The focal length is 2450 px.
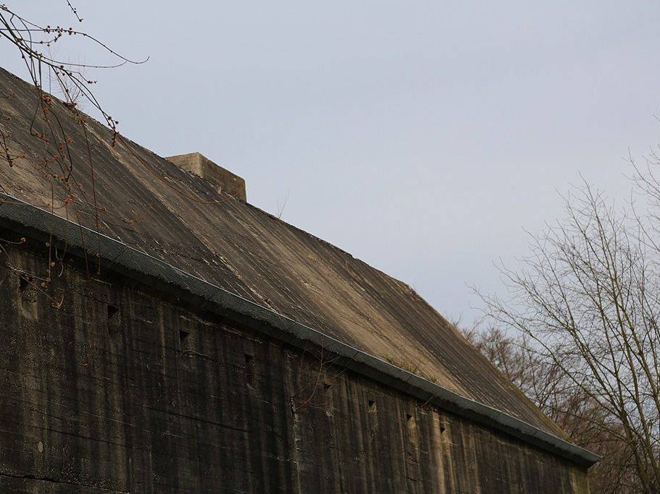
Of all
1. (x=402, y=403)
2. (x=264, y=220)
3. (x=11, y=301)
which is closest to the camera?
(x=11, y=301)

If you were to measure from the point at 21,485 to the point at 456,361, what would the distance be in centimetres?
1917

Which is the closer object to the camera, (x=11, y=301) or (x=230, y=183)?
(x=11, y=301)

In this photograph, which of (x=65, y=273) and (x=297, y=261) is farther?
(x=297, y=261)

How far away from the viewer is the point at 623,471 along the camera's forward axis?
5386 centimetres

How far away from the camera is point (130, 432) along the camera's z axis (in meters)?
18.6

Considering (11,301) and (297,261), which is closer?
(11,301)

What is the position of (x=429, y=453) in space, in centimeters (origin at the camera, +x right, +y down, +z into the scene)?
(114, 237, 2810)

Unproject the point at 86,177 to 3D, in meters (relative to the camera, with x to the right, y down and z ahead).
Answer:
(-2.20, -0.63, 22.13)

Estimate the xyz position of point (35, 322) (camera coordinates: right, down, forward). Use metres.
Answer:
(-2.09, 0.53, 17.30)

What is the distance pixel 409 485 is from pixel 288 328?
179 inches

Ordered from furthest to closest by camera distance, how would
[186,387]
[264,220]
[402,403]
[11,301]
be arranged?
1. [264,220]
2. [402,403]
3. [186,387]
4. [11,301]

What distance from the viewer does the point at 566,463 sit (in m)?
36.3

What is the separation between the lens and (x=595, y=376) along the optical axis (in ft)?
151

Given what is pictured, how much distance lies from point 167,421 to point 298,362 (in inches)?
171

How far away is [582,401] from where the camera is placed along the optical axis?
6506 cm

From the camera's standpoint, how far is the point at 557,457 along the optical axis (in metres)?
35.6

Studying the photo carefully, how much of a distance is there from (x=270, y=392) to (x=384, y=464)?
3.82m

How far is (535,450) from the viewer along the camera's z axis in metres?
34.3

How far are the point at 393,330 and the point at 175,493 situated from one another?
1278 cm

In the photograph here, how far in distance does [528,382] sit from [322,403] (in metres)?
49.5

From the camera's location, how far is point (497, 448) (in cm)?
3179

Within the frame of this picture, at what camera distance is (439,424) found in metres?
29.0
